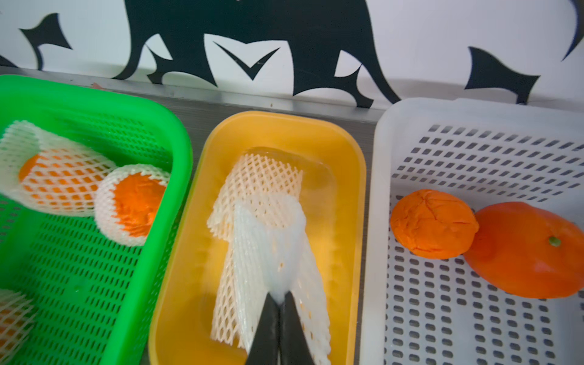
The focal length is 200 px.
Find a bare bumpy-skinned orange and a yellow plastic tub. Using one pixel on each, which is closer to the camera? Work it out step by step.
Bare bumpy-skinned orange: pixel (435, 226), depth ~ 17.9 cm
Yellow plastic tub: pixel (311, 143), depth ~ 23.9 cm
Comparison: 17.9 < 23.9
Closer to the camera: bare bumpy-skinned orange
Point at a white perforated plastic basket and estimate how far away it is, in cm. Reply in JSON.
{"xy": [489, 152], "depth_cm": 19.0}
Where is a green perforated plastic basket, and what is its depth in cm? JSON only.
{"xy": [90, 282], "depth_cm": 23.6}
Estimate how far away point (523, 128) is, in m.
0.17
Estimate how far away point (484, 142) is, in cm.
18.3
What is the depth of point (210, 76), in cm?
31.1
